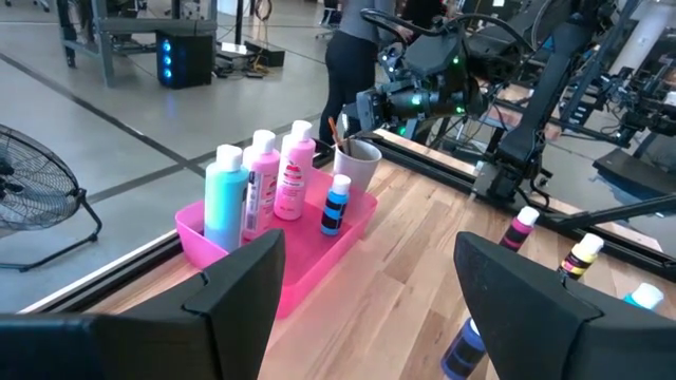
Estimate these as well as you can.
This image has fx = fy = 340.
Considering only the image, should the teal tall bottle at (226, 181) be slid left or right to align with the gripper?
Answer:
right
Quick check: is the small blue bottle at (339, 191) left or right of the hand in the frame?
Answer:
left
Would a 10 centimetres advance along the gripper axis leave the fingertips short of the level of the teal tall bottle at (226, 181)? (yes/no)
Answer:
yes
